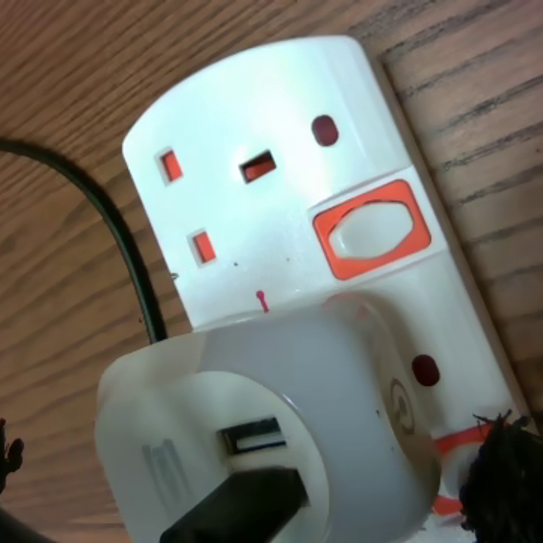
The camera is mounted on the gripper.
If the red switch were moved to the other side of the white adapter, which way would it travel in the picture, left or right?
Left

If the white adapter and the red switch traded places, would the red switch then be on the left or right of the white adapter in the photo?
Left

Starting a slow upward pan at the bottom of the picture, which would a viewer see before the other: the red switch or the white adapter?
The white adapter

